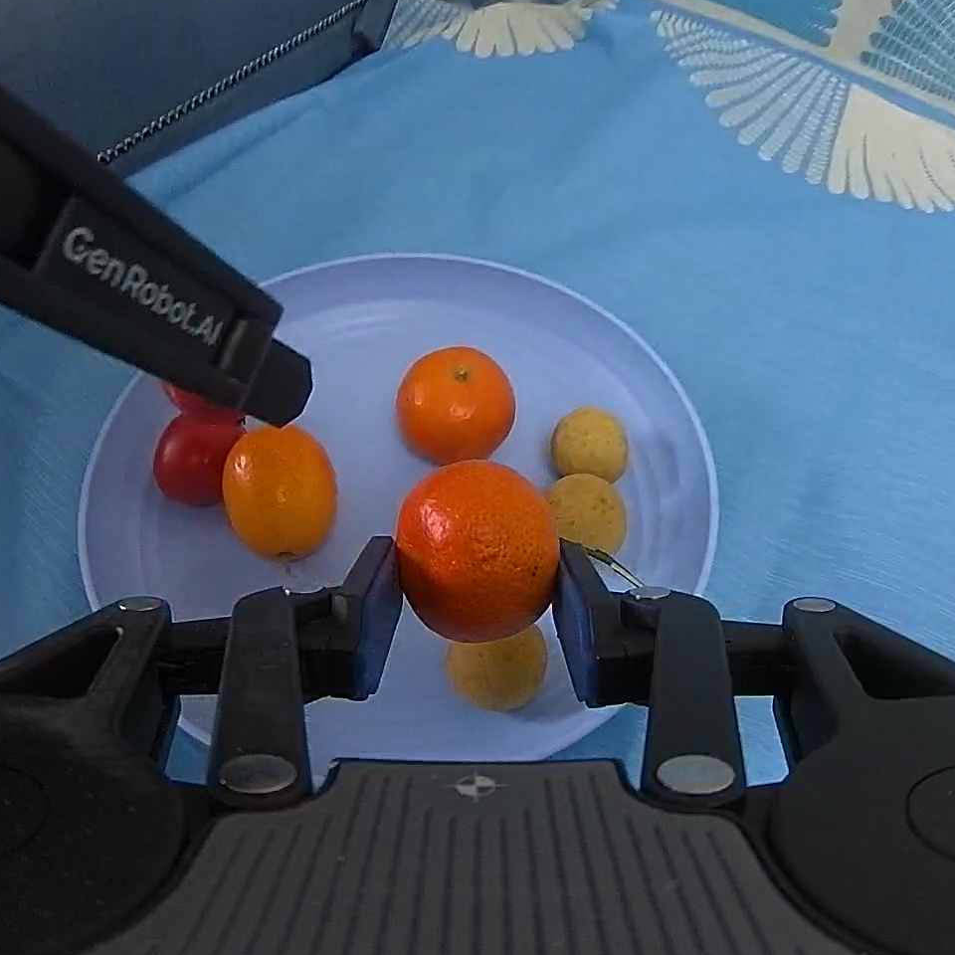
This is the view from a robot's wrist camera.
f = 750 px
The bright orange mandarin near [477, 535]: how wide? Reply in plain English. Answer: Maybe 1.1 in.
Work out how far the red tomato near [190, 451] is from the camera's viewpoint. Reply in plain English. Answer: Approximately 8.7 in.
Of the two, the bright orange mandarin near [477, 535] and the tan fruit near [494, 674], which one is farther back? Reply in plain English. Answer: The tan fruit is farther.
